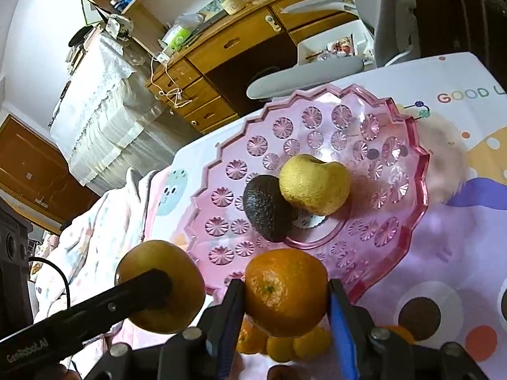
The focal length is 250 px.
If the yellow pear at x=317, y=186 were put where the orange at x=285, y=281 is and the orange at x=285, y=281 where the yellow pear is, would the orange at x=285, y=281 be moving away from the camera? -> yes
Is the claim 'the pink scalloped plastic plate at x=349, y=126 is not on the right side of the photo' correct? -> no
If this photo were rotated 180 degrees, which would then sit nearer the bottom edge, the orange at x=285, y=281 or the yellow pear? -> the yellow pear
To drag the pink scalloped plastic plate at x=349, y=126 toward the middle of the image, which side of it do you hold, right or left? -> left
